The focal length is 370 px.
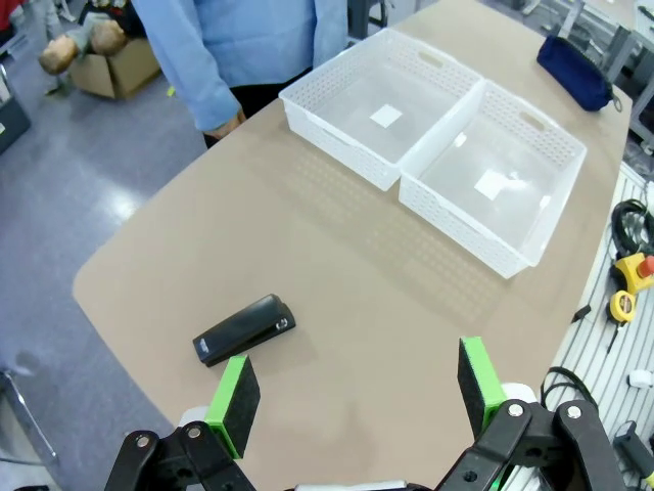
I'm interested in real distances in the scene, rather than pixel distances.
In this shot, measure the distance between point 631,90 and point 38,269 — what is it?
3689 millimetres

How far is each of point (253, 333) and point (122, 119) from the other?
2056mm

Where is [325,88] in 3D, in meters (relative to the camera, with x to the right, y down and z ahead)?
(-0.004, -0.272, 0.581)

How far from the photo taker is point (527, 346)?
17.20 inches

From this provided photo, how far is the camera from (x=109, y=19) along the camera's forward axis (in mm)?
1617

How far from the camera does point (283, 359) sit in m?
0.43

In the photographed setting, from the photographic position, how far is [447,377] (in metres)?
0.42

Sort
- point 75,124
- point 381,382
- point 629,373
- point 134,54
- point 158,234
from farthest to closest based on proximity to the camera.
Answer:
1. point 75,124
2. point 134,54
3. point 629,373
4. point 158,234
5. point 381,382

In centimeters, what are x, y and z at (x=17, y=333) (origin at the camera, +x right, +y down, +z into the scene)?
(-151.5, 40.0, 133.4)

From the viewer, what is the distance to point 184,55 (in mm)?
519

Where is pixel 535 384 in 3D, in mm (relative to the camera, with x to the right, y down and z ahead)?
(272, 173, 413)

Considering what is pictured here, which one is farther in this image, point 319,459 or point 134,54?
point 134,54

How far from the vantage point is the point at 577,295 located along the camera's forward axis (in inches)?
18.48

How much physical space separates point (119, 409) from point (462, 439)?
138.5cm

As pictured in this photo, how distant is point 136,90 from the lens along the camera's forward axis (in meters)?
1.97

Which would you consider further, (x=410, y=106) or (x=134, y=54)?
(x=134, y=54)

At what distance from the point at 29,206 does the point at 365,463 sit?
220.5cm

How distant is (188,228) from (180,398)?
0.23 metres

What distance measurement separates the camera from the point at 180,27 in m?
0.48

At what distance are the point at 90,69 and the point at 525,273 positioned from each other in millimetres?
2452

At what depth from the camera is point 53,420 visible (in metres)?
1.19

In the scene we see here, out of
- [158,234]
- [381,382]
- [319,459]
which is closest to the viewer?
[319,459]

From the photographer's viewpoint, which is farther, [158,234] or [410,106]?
[410,106]
